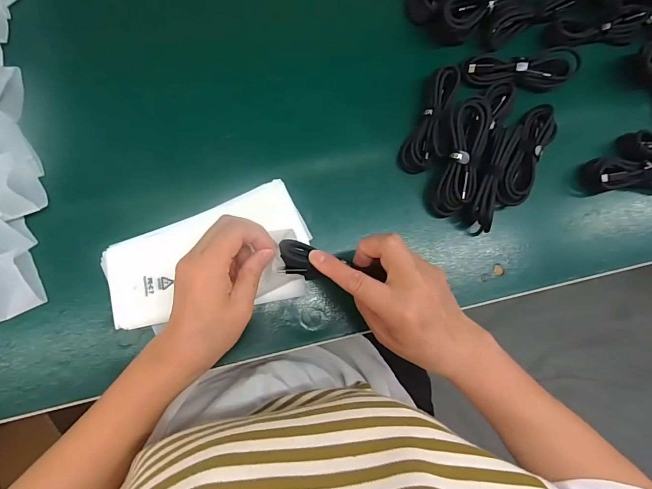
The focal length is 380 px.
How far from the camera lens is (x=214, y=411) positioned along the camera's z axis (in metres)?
0.34

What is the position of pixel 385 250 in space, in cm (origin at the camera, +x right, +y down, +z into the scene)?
(4.4, 0.4, 28.6)

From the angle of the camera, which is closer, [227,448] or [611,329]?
[227,448]

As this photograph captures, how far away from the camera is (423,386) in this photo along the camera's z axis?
0.48 metres

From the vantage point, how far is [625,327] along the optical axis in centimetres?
123.4

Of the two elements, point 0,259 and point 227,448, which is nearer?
point 227,448

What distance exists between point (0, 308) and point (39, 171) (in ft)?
0.42

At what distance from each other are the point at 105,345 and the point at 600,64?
0.61 metres

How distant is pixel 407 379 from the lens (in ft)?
1.61

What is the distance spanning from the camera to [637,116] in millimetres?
448

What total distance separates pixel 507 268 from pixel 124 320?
37.2 centimetres

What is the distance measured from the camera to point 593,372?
129.7 centimetres

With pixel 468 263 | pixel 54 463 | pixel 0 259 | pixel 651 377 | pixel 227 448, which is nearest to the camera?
pixel 227 448

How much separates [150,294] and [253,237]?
115 mm

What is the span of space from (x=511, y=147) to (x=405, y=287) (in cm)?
21.1

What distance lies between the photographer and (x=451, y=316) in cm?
31.7

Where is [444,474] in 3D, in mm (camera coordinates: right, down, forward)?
(67, 130, 217)

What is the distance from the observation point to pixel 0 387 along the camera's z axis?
31.2 centimetres

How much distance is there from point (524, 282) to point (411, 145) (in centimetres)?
17.8

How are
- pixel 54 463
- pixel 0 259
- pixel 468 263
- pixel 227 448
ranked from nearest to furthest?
pixel 227 448 < pixel 54 463 < pixel 0 259 < pixel 468 263

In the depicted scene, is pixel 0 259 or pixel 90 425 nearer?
pixel 90 425

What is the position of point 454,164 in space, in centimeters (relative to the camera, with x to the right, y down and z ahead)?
(12.3, -7.8, 37.2)

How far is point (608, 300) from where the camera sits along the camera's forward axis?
1240 millimetres
